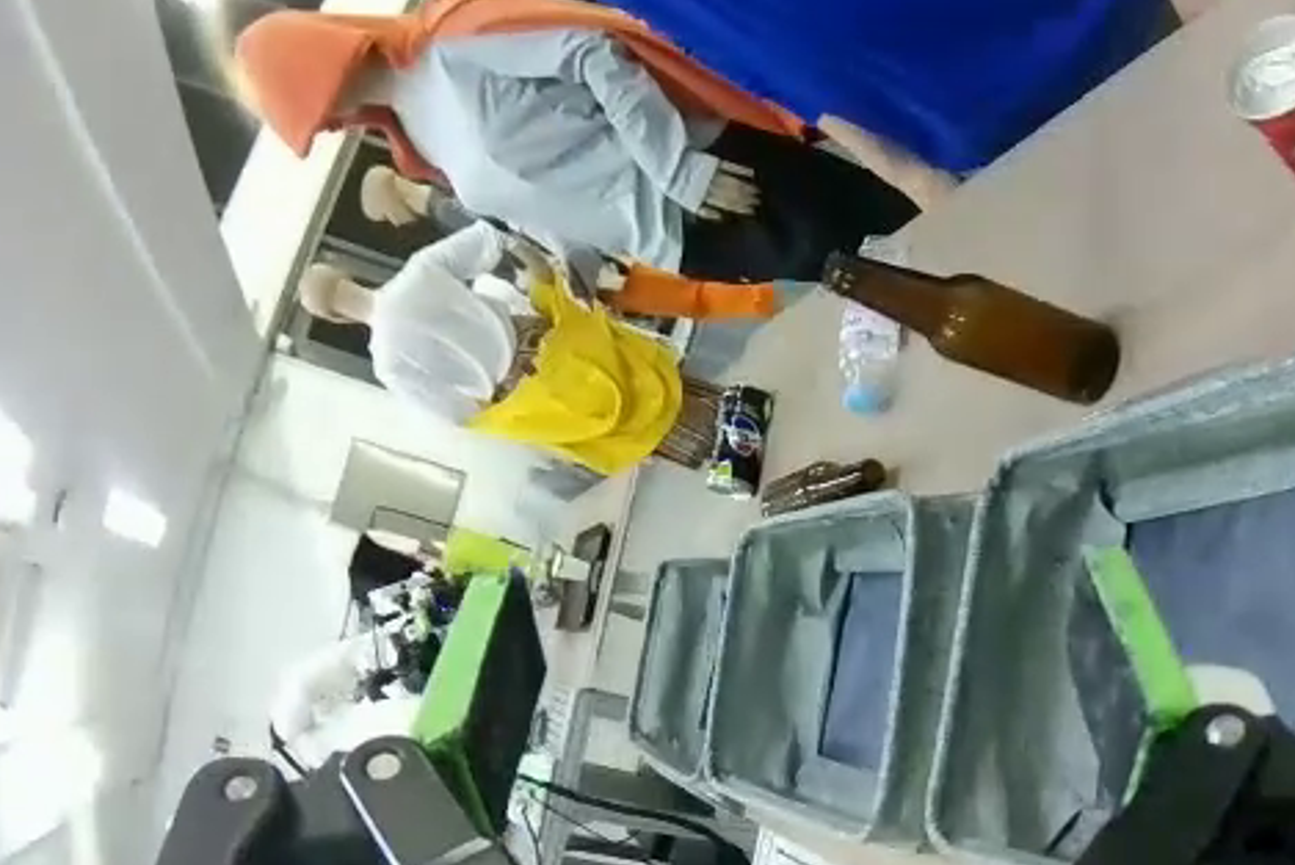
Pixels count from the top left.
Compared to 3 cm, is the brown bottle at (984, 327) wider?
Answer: yes
